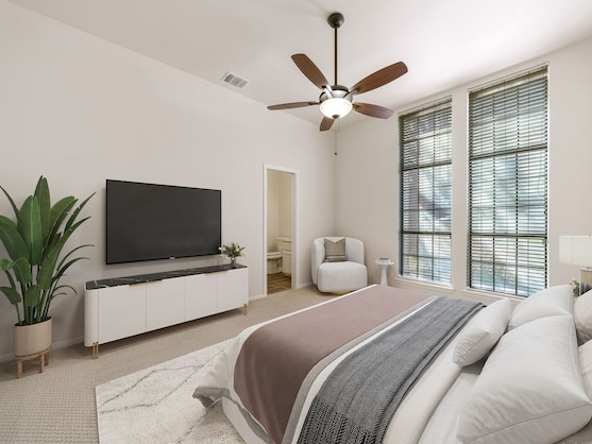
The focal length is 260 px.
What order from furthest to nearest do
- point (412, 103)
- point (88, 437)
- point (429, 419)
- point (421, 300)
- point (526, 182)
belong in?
point (412, 103) > point (526, 182) > point (421, 300) > point (88, 437) > point (429, 419)

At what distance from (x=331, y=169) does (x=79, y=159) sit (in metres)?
3.91

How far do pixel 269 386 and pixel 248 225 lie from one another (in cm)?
299

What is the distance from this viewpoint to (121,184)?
299 cm

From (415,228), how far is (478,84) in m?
2.20

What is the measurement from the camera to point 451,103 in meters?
3.69

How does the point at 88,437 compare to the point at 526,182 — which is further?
the point at 526,182

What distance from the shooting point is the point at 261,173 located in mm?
4286

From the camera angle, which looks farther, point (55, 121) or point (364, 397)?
point (55, 121)

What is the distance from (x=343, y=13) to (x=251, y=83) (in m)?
1.67

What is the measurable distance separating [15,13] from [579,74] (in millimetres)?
5642

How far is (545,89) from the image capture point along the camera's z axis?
289 centimetres

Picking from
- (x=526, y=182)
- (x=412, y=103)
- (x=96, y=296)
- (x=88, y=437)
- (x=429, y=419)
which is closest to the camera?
(x=429, y=419)

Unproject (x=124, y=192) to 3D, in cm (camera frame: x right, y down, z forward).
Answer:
(-187, -32, 300)

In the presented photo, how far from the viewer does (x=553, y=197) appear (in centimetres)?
280

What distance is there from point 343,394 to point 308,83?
12.0ft

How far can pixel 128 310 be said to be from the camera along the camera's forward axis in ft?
8.80

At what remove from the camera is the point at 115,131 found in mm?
3034

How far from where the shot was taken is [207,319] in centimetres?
346

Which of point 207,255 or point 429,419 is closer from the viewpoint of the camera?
point 429,419

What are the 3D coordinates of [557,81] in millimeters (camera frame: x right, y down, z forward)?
(2978, -1600, 2756)

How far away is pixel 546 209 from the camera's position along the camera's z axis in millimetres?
2873

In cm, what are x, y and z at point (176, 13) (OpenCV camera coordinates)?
(-110, -195, 251)
